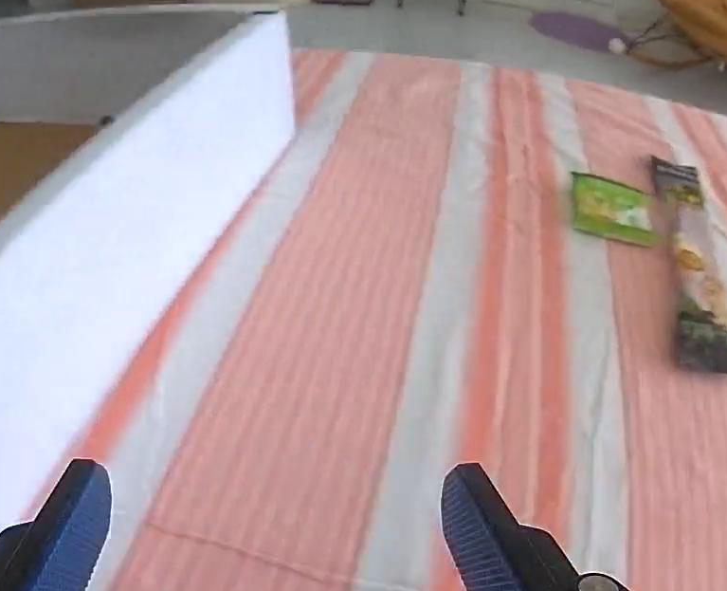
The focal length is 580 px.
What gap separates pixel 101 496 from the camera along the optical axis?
101 mm

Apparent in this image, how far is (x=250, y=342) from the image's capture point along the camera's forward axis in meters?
0.26

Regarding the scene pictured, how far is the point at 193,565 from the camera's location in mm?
185

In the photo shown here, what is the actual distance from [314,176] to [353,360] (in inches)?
6.05

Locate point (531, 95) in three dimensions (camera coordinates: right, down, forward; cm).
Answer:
(15.2, -17.4, 48.0)

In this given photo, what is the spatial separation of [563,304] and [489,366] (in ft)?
0.20

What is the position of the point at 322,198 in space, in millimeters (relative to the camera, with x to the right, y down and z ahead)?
(-24, -59, 351)

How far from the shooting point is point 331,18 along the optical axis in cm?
227.0

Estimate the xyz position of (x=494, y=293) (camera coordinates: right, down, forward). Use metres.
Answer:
(0.067, -0.001, 0.295)

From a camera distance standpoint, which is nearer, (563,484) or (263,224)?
(563,484)

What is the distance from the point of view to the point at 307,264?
306 mm

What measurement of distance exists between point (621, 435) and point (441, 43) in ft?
6.90

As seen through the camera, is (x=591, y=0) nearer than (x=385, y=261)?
No

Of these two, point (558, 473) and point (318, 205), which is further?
point (318, 205)

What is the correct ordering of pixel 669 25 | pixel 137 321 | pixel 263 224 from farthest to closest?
pixel 669 25, pixel 263 224, pixel 137 321

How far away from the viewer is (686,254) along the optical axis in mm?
310

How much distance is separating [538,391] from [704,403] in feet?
0.29

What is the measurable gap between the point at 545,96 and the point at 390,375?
0.34 metres

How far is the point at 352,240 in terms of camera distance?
32.3 centimetres

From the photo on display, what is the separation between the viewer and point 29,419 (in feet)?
0.64

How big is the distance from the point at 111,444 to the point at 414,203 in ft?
0.73

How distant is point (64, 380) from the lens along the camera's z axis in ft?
0.69

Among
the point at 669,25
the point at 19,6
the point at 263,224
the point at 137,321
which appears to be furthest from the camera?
the point at 19,6
